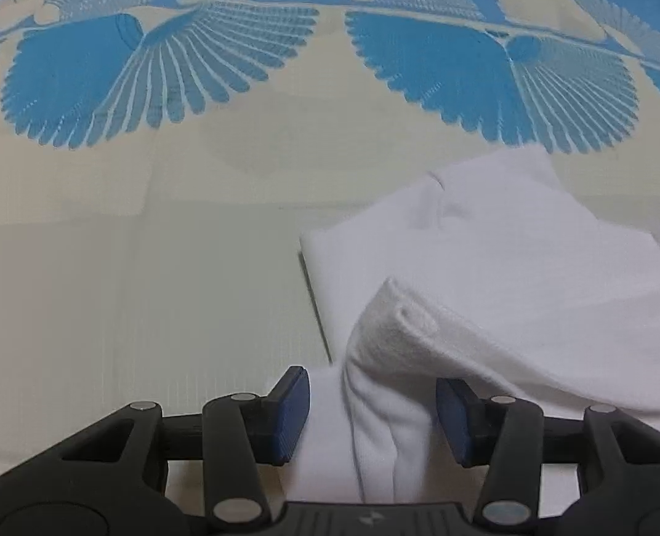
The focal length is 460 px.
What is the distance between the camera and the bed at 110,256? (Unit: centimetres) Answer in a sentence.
The bed at 110,256 sits 22.1cm from the camera.
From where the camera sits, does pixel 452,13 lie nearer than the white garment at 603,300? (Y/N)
N
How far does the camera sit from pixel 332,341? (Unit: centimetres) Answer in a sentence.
Along the camera's viewing axis, pixel 332,341 is 19.5cm out.
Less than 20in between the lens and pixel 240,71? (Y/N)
Y
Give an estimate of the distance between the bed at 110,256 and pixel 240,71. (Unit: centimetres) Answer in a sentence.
As the crow flies, the bed at 110,256 to pixel 240,71 is 15.8cm.
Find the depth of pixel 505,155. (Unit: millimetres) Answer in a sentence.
The distance between the lens and pixel 505,155 is 246mm.
